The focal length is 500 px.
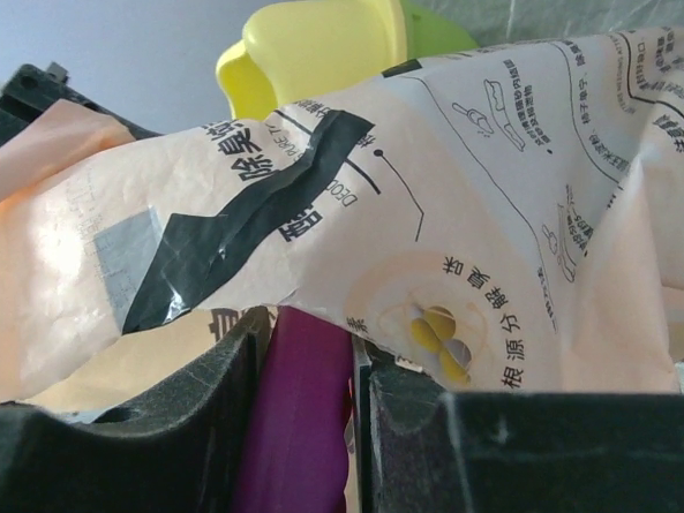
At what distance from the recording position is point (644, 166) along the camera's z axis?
13.5cm

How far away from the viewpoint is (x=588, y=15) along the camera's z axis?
265mm

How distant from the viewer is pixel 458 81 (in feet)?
0.480

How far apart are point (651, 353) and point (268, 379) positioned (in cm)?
9.1

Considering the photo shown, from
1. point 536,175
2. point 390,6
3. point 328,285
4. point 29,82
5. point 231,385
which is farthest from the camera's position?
point 390,6

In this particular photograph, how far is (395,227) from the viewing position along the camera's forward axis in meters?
0.122

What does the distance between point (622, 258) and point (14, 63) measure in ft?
2.641

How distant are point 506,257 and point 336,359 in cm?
5.0

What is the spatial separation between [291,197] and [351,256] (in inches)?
0.82

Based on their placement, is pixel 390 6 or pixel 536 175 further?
pixel 390 6

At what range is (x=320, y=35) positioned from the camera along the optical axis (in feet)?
0.954

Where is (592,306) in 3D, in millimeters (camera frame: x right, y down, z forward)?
(65, 13, 131)

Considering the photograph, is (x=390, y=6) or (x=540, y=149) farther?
(x=390, y=6)

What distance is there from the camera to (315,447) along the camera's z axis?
0.099 metres

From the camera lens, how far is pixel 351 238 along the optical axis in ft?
0.387

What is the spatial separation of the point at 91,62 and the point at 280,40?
1.813ft

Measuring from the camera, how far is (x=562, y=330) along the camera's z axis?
12.9 cm

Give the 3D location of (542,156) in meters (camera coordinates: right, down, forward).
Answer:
(0.058, -0.029, 0.146)

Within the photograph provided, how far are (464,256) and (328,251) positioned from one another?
3.4cm

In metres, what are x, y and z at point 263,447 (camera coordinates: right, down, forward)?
(-0.015, 0.037, 0.097)

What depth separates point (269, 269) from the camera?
4.44 inches

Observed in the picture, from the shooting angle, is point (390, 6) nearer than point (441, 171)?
No

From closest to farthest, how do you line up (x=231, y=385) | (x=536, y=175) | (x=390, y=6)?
(x=231, y=385) < (x=536, y=175) < (x=390, y=6)
